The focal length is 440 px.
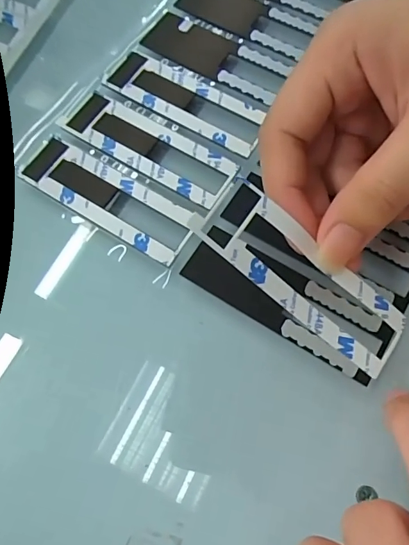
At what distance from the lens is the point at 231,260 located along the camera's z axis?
149 mm

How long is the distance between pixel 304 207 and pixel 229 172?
56 millimetres

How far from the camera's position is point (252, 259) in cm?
15.1

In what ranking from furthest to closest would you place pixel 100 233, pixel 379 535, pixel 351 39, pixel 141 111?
pixel 141 111
pixel 100 233
pixel 351 39
pixel 379 535

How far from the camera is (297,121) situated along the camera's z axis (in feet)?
0.507

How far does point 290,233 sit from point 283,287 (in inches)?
0.76

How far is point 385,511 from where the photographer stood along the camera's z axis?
117 mm

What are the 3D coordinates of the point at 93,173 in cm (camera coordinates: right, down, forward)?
(-5.2, -4.7, 20.7)

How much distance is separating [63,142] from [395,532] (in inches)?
7.92

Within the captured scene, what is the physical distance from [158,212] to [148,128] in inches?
1.84

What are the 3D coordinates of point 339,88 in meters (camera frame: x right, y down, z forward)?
(0.047, -0.064, 0.152)

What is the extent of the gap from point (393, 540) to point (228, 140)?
169 mm

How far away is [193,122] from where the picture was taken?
0.215 metres

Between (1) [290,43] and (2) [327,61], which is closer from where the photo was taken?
(2) [327,61]

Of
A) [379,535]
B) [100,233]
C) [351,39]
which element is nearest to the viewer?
[379,535]

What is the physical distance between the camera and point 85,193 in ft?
0.664

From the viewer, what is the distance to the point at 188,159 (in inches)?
8.22

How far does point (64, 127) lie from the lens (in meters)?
0.216

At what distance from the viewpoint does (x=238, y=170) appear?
204 mm

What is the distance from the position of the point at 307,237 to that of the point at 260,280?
0.080ft

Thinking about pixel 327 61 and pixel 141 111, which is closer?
pixel 327 61

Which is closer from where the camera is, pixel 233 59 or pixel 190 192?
pixel 190 192

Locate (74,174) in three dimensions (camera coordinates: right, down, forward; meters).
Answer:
(-0.062, -0.046, 0.206)
